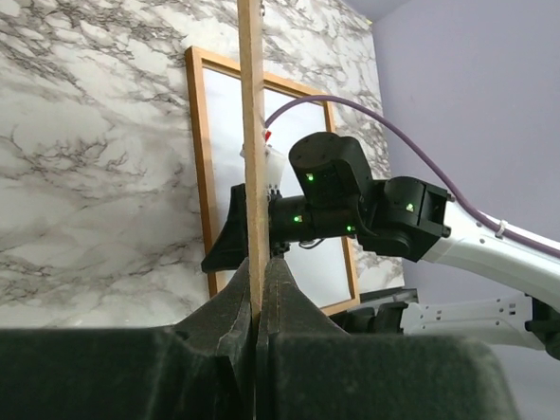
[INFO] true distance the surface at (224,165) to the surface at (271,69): 24 centimetres
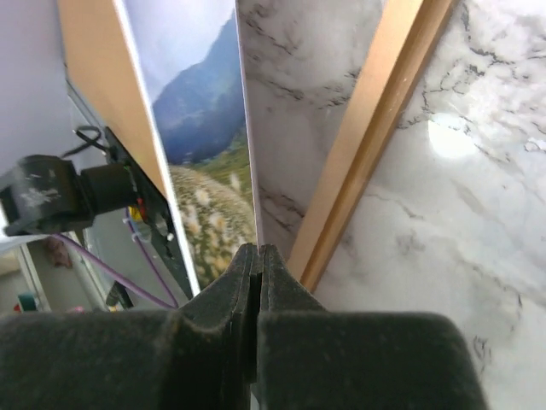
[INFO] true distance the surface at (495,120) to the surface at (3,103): 70 centimetres
